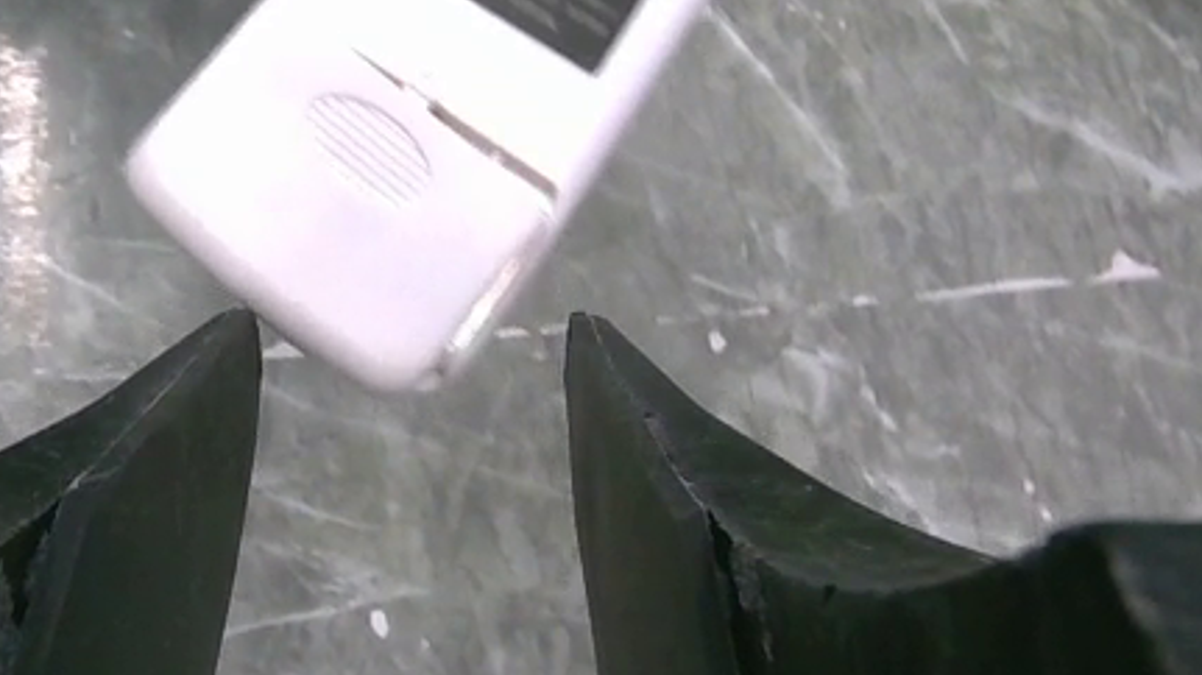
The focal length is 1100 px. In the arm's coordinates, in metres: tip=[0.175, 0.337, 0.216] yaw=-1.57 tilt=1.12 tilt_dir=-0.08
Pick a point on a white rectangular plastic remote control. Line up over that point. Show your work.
White rectangular plastic remote control: pixel (380, 154)
Spot straight below the gripper: (408, 342)
Gap right in the image ~ -0.004 m
Gap up in the image ~ 0.025 m
Image right, in the arm's axes = (cos(yaw), sin(yaw)) = (cos(-1.57), sin(-1.57)) = (0.001, -1.000)
Image up, in the arm's axes = (-sin(yaw), cos(yaw)) = (1.000, 0.001)
Move = gap right * image right + gap up * image up = -0.004 * (0.001, -1.000) + 0.025 * (1.000, 0.001) = (0.025, 0.004) m
Target = tip + move = (0.175, 0.337) + (0.025, 0.004) = (0.200, 0.341) m
Length of the move = sqrt(0.025**2 + 0.004**2) = 0.025 m
Lined up already (within 0.02 m)? 0.025 >= 0.02, so no
